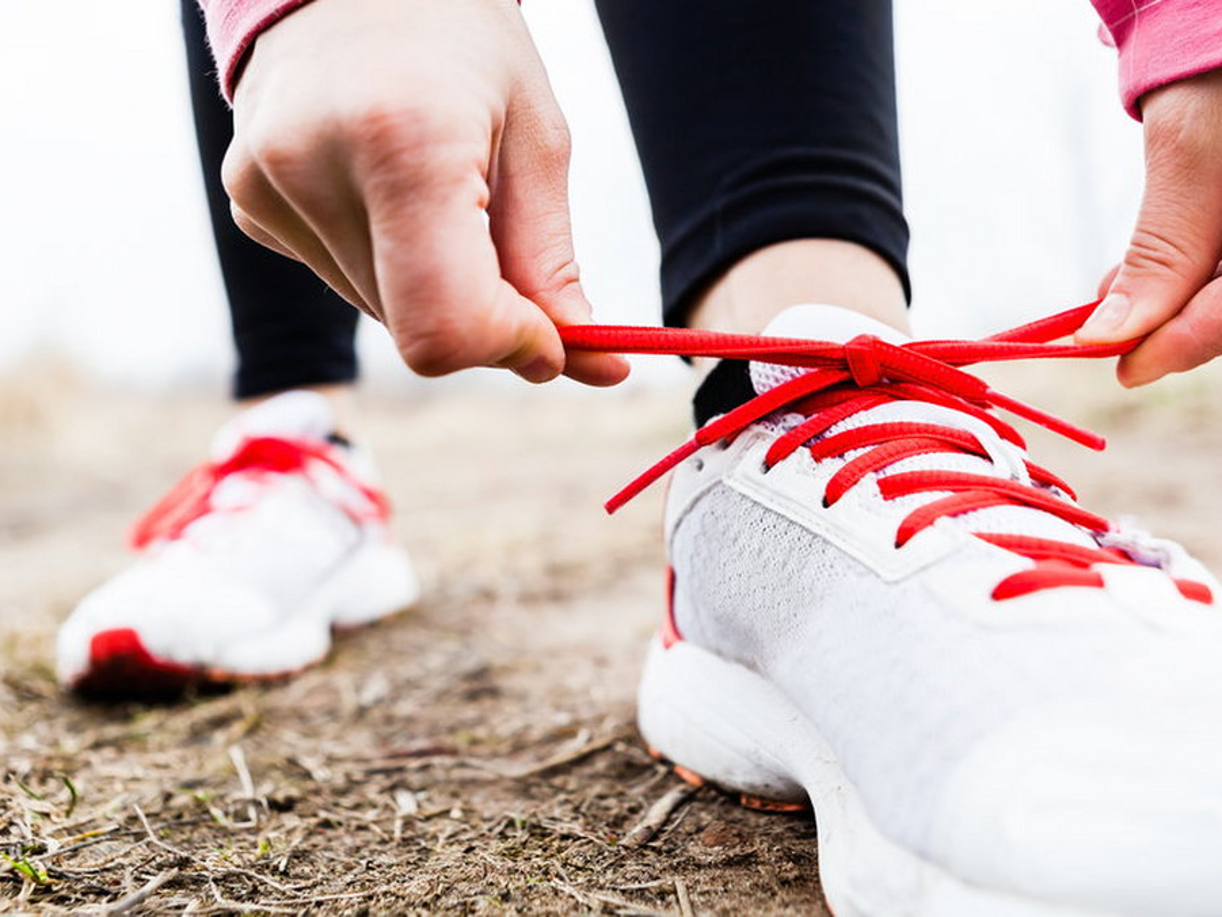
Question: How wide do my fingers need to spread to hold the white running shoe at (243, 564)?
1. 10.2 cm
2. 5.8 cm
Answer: 1.

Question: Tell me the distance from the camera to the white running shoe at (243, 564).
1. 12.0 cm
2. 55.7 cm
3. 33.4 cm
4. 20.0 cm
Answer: 2.

